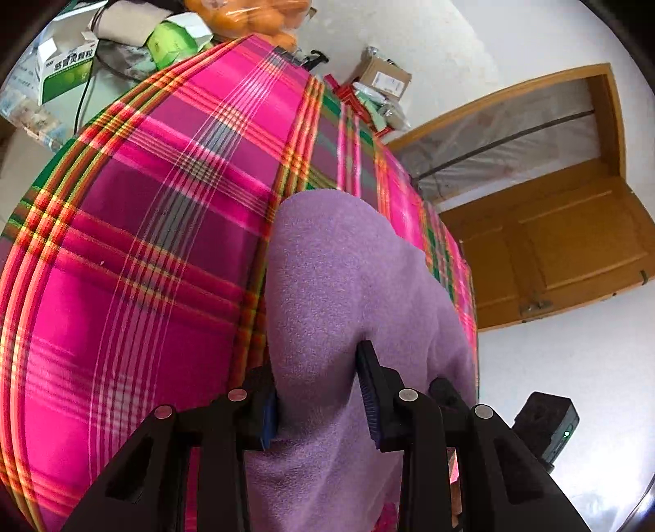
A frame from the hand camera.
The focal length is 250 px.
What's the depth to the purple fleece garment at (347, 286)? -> About 11.4 cm from the camera.
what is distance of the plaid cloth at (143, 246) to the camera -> Roughly 10.1 cm.
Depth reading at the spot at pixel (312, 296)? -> Roughly 10.5 cm.
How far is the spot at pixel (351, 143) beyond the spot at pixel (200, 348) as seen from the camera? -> It's 17.8 cm farther away.
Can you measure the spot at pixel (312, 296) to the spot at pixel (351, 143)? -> About 26.3 cm apart.
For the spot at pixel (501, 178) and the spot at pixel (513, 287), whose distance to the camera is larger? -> The spot at pixel (501, 178) is more distant.
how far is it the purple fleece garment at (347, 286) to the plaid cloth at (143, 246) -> I get 10.4 cm.
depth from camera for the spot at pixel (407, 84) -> I'd estimate 83.0 cm.
